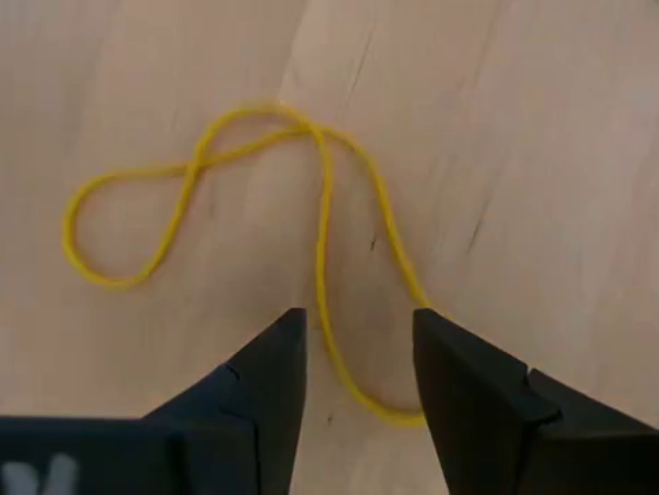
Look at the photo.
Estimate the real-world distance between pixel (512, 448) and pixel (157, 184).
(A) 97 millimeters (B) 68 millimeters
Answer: (A)
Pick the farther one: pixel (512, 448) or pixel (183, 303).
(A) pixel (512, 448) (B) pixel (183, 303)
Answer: (B)
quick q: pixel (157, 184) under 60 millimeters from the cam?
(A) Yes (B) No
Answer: (B)
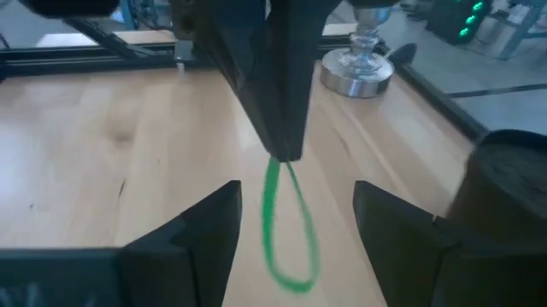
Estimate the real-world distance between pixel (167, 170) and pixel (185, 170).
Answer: 22 millimeters.
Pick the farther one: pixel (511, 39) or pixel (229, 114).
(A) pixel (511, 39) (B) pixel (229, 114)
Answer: (A)
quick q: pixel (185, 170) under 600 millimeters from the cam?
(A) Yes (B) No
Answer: (A)
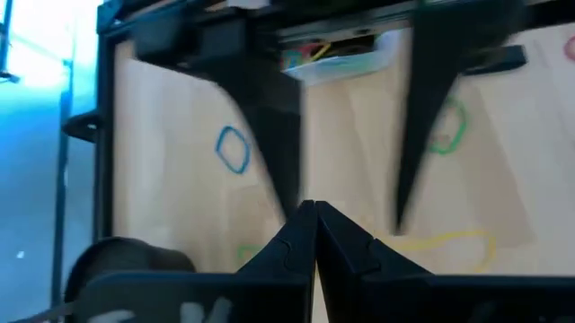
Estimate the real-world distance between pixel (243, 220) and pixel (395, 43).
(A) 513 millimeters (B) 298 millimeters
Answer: (B)
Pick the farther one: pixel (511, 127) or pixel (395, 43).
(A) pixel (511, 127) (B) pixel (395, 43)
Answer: (B)
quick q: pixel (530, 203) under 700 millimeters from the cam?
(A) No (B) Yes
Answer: (B)
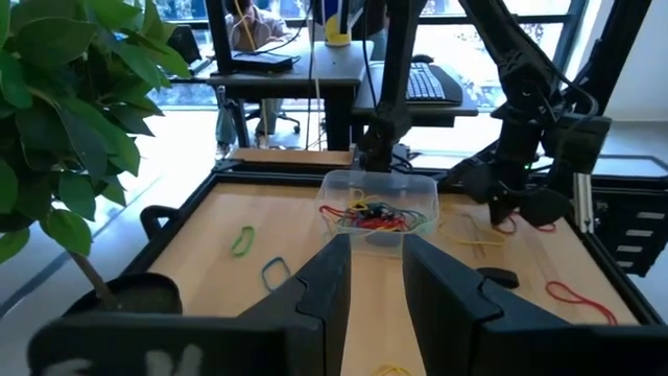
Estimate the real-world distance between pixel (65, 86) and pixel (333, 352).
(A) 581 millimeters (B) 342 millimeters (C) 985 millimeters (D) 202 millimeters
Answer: (D)
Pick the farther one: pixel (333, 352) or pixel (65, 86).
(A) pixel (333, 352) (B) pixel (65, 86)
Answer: (B)
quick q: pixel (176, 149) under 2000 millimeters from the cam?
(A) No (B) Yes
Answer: (A)
